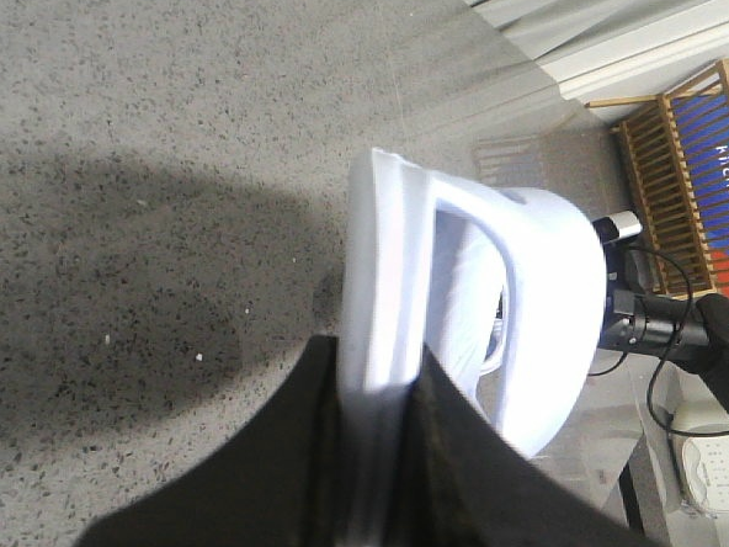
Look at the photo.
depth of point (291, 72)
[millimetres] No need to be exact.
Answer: 385 millimetres.
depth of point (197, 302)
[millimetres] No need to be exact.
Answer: I'd say 282 millimetres.
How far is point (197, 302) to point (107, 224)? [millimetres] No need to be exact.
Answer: ~54 millimetres
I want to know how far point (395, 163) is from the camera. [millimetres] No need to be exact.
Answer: About 123 millimetres.
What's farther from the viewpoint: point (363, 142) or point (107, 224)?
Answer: Point (363, 142), I'd say.
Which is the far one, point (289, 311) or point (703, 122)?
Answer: Point (703, 122), it's more distant.
